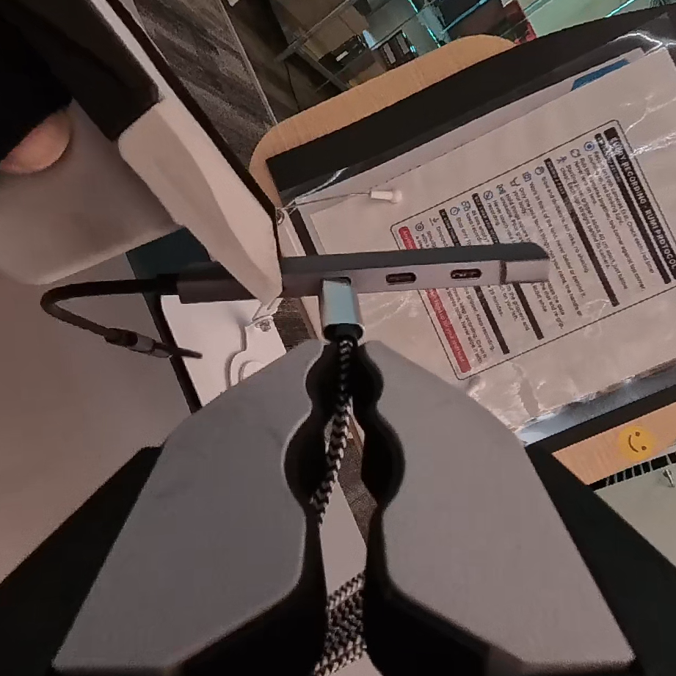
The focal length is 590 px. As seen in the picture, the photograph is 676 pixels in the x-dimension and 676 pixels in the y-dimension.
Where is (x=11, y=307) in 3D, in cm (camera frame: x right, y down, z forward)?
(-20.8, -1.6, 38.8)

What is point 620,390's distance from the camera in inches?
16.15

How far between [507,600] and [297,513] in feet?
0.099

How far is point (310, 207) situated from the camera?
1.496 feet

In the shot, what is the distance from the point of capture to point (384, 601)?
0.069m

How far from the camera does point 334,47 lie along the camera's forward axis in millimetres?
3790

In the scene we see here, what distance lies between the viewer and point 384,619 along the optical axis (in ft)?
0.224

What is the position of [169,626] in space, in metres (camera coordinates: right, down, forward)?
(-0.019, 0.034, 0.066)

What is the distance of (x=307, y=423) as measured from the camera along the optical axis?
10.1cm

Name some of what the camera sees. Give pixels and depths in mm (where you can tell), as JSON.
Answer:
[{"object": "braided usb-c cable", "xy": [335, 449]}, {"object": "hub", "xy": [418, 270], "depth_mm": 169}]

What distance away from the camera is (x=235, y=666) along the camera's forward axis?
0.064 meters

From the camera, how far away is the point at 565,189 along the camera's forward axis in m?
0.433
